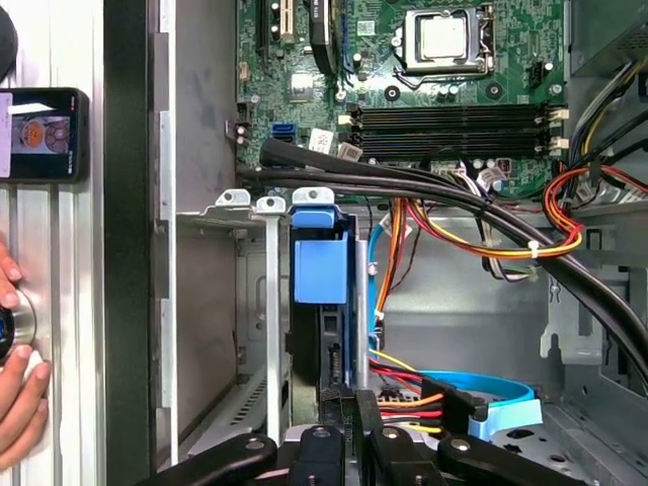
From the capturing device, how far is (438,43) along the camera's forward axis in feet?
0.966

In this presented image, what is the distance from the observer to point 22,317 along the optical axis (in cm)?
34.8

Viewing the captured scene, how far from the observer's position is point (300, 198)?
16.5 centimetres

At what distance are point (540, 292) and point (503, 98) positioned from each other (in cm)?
14.9

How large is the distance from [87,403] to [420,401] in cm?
31.3

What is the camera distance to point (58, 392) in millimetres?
350

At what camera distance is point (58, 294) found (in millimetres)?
350

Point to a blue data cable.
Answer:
(496, 390)

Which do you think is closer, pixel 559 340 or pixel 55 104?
pixel 559 340

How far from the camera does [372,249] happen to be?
0.251 m

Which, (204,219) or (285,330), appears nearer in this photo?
(285,330)

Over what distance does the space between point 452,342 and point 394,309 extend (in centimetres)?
5.2

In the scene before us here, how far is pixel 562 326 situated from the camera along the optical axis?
0.822 ft

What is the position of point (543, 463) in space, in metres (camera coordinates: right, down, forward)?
(0.117, 0.115, 0.212)

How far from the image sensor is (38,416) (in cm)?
34.0

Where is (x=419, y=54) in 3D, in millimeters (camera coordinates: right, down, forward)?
(71, -144, 295)

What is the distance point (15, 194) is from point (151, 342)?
0.967ft

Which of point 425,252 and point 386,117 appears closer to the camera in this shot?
point 386,117
